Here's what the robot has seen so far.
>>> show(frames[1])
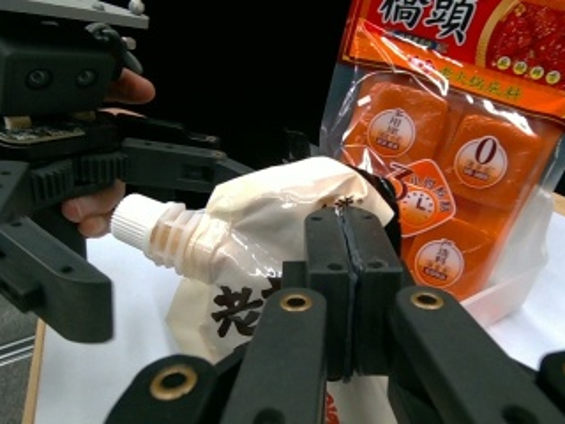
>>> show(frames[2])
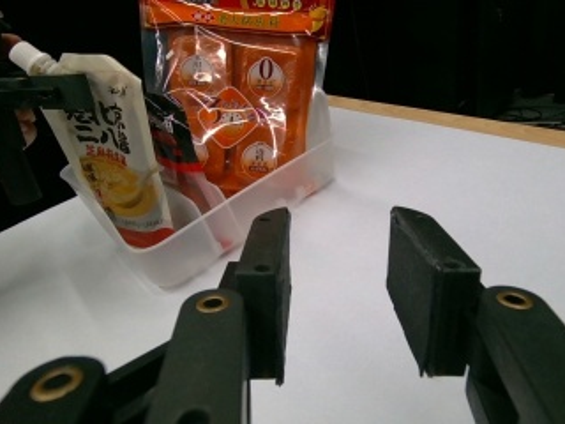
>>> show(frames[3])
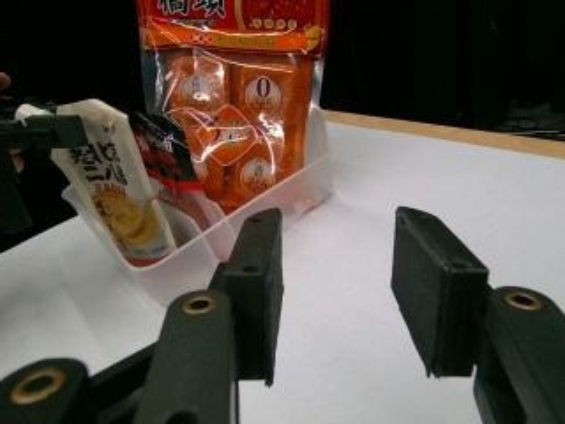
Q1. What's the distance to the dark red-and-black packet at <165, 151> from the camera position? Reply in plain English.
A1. The distance from the camera to the dark red-and-black packet at <165, 151> is 308 millimeters.

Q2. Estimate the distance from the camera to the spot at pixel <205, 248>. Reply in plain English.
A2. The spot at pixel <205, 248> appears at a camera distance of 321 millimeters.

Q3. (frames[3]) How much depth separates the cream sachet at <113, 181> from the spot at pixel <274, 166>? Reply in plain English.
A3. The camera's distance to the spot at pixel <274, 166> is greater than its distance to the cream sachet at <113, 181> by 62 millimeters.

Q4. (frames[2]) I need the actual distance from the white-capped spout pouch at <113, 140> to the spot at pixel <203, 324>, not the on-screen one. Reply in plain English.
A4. The distance of the white-capped spout pouch at <113, 140> from the spot at pixel <203, 324> is about 263 millimeters.

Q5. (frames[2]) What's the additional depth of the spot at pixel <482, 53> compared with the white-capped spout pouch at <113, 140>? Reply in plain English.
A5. From the camera, the spot at pixel <482, 53> is more distant than the white-capped spout pouch at <113, 140> by 1122 millimeters.

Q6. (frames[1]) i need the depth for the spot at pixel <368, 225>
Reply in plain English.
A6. The distance between the camera and the spot at pixel <368, 225> comes out to 95 millimeters.

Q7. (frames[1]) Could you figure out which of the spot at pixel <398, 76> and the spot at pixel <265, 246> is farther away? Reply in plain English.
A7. Of the pair the spot at pixel <398, 76> and the spot at pixel <265, 246>, the one farther out is the spot at pixel <398, 76>.

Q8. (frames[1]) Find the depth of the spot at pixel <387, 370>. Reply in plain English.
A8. From where the picture was taken, the spot at pixel <387, 370> is about 78 millimeters away.

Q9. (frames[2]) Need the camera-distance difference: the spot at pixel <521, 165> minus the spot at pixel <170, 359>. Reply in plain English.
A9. The spot at pixel <521, 165> is farther from the camera than the spot at pixel <170, 359> by 296 millimeters.

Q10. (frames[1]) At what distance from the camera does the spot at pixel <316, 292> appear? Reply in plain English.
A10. The spot at pixel <316, 292> lies at roughly 72 millimeters from the camera.

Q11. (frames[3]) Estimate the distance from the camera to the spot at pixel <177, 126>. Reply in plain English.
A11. The camera sees the spot at pixel <177, 126> at a depth of 306 millimeters.

